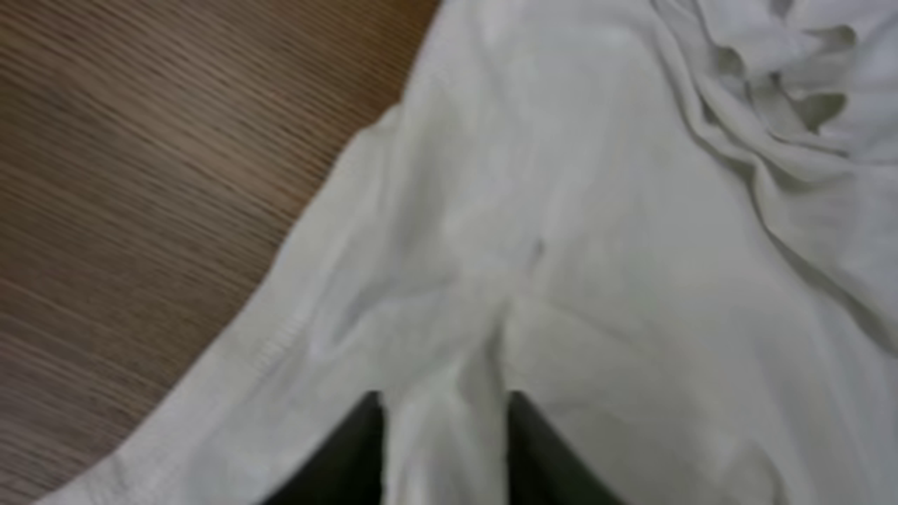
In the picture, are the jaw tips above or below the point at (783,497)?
above
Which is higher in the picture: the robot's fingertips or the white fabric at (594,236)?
the white fabric at (594,236)
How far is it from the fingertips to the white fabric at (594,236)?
3.6 in
